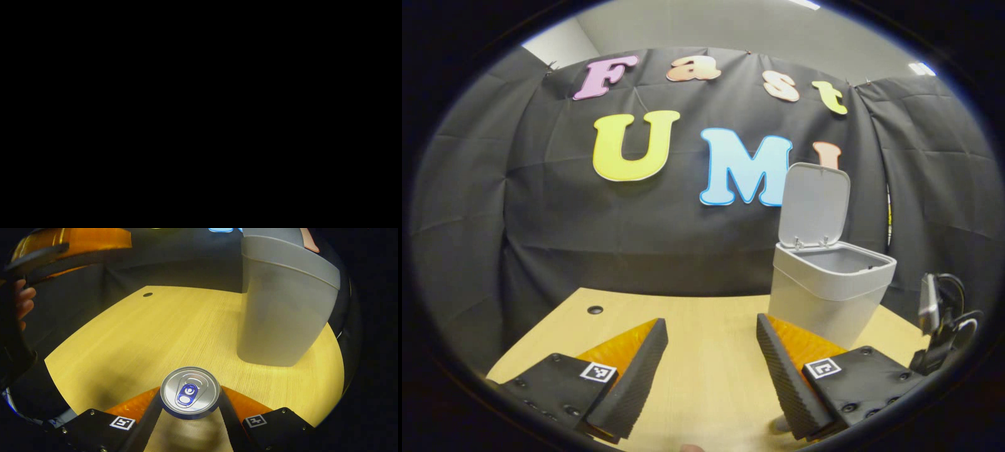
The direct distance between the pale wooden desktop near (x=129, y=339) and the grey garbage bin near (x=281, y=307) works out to 392 mm.
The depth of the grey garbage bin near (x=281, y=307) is 162 mm.
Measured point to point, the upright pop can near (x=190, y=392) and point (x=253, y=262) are 204 mm apart.
